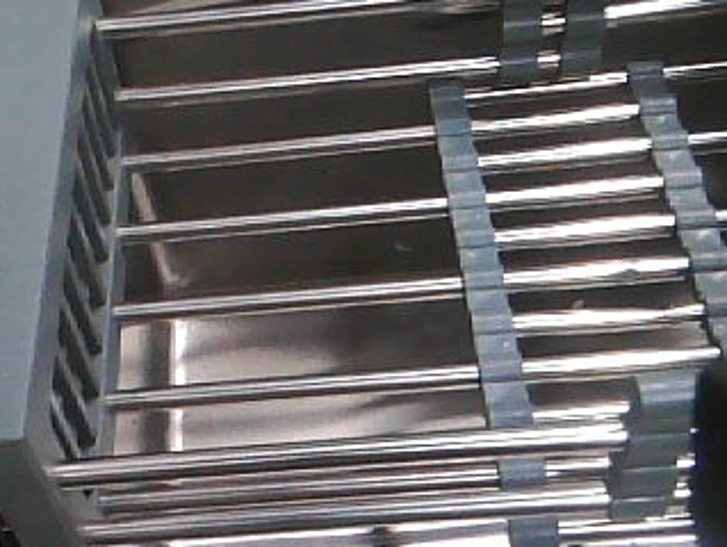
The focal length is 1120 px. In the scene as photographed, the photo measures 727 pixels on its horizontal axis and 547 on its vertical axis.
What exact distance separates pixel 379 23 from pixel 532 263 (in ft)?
0.315

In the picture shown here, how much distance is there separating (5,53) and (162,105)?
0.073m

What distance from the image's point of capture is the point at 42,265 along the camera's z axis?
251 mm

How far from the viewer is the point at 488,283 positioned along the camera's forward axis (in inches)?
13.86

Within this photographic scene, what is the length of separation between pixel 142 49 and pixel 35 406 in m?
0.164

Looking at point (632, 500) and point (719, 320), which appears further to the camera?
point (719, 320)

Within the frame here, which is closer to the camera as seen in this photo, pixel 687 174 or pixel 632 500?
pixel 632 500

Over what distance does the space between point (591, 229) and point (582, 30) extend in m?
0.067

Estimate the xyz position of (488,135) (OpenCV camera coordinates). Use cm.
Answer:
(4.3, -4.7, 39.5)

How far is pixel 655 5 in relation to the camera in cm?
38.8

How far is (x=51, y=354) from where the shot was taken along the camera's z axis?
0.264m

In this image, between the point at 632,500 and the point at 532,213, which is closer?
the point at 632,500

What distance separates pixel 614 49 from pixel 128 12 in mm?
167

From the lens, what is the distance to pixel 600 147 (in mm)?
384

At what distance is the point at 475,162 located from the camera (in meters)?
0.382

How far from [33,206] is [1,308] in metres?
0.030

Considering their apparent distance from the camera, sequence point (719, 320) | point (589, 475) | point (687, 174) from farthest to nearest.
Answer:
1. point (687, 174)
2. point (719, 320)
3. point (589, 475)

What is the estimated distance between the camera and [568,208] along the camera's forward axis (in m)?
0.379

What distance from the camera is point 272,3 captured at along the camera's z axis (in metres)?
0.384

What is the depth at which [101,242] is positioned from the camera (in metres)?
0.313

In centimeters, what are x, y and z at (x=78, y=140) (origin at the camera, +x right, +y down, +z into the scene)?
(-7.8, -3.6, 30.2)

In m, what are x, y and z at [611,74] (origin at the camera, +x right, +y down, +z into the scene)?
(0.084, -0.068, 0.397)

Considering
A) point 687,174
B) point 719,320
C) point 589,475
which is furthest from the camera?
point 687,174
